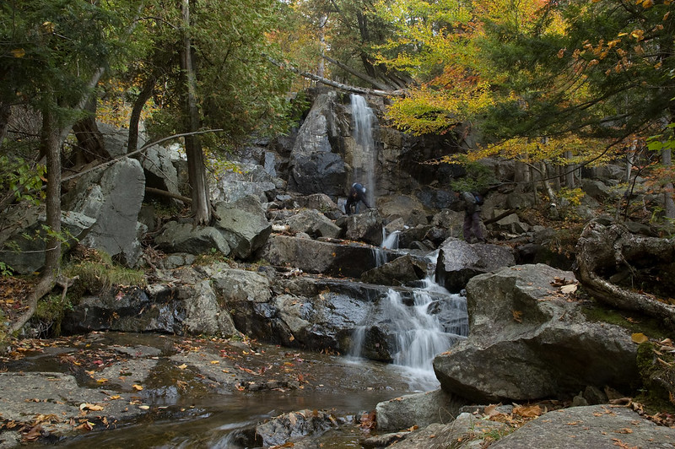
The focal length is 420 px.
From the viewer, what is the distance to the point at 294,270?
36.4 feet

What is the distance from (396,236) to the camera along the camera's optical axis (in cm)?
1616

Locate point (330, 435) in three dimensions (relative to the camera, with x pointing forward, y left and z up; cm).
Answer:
(422, 7, -211)

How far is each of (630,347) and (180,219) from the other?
10.3 meters

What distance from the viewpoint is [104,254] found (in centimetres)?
824

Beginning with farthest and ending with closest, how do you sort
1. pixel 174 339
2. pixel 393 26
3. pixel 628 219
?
pixel 393 26 → pixel 628 219 → pixel 174 339

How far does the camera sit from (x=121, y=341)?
22.5 feet

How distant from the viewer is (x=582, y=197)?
17.7 meters

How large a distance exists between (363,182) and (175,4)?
14.2m

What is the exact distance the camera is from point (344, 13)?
2473cm

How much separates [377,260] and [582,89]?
276 inches

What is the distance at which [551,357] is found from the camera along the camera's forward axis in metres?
3.90

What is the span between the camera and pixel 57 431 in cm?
383

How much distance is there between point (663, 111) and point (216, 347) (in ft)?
28.0

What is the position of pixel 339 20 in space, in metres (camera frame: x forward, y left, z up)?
(25.81, -0.13, 12.42)

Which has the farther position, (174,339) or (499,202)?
(499,202)

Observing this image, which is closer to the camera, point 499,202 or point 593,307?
point 593,307

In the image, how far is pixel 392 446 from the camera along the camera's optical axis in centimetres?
351

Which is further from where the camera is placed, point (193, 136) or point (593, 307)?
point (193, 136)

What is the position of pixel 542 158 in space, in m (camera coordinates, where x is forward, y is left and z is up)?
(14.43, -6.97, 2.26)

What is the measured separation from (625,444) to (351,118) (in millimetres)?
22319

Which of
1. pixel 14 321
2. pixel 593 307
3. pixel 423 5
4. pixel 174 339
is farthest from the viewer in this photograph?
pixel 423 5

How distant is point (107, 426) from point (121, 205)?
571 cm
